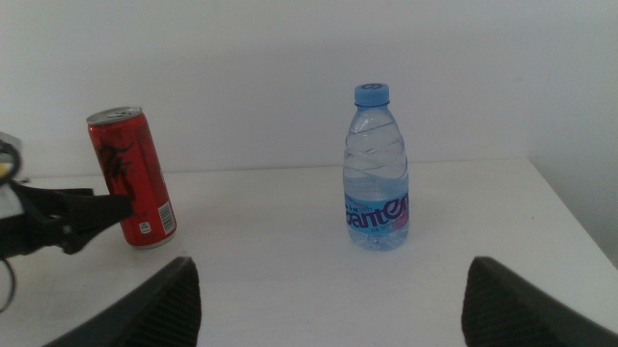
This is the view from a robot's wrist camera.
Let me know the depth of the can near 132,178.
approx. 44.3 cm

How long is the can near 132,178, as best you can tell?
approx. 15.3 cm

